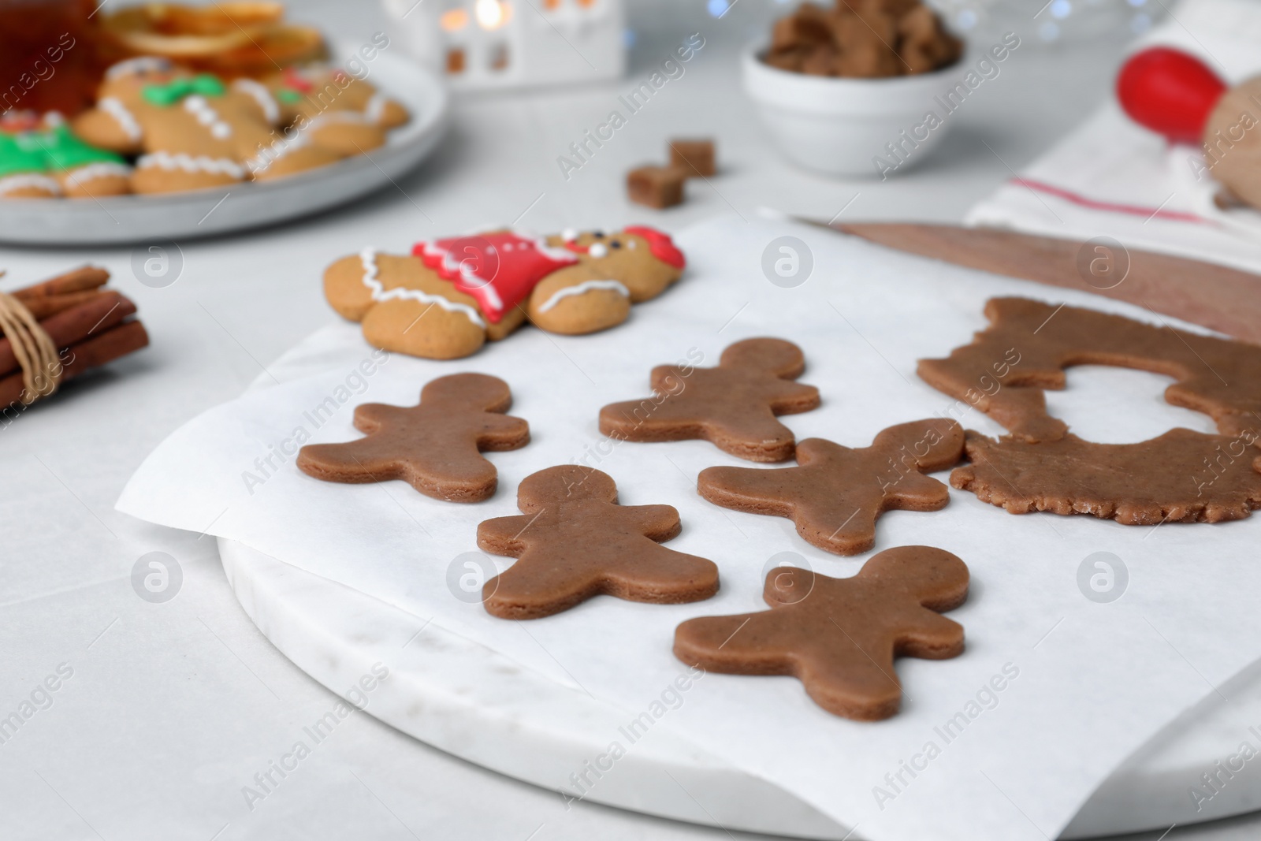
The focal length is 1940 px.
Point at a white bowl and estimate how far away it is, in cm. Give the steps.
Location: (849, 116)
Edges: (753, 101), (947, 128)
Size in the image = √((947 − 753)² + (128 − 101)²) = 196 px
Actual size ≈ 8.2 cm
Depth = focal length × actual size / size in the image = 1940 × 8.2 / 196 = 81.2 cm
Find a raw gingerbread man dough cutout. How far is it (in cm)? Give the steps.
Location: (842, 630)
Edges: (678, 657), (965, 599)
Size in the image = √((965 − 678)² + (657 − 599)²) = 293 px
Actual size ≈ 7.5 cm
Depth = focal length × actual size / size in the image = 1940 × 7.5 / 293 = 49.7 cm
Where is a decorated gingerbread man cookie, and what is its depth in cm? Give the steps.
Location: (498, 288)
Edges: (332, 305), (682, 267)
Size in the image = √((682 − 332)² + (305 − 267)²) = 352 px
Actual size ≈ 11.8 cm
Depth = focal length × actual size / size in the image = 1940 × 11.8 / 352 = 65.0 cm
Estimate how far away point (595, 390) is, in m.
0.611
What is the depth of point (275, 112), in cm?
80.1
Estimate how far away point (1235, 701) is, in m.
0.493
